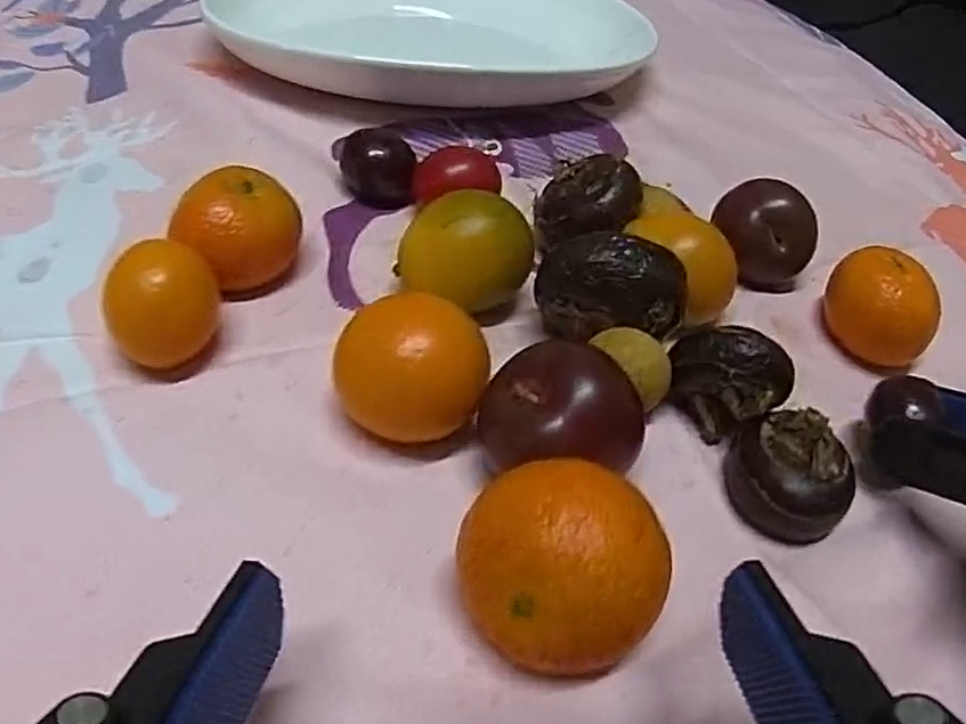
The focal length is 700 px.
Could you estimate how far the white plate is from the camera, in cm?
37.0 cm
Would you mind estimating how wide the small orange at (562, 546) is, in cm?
4.1 cm
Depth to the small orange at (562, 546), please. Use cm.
12.1 cm
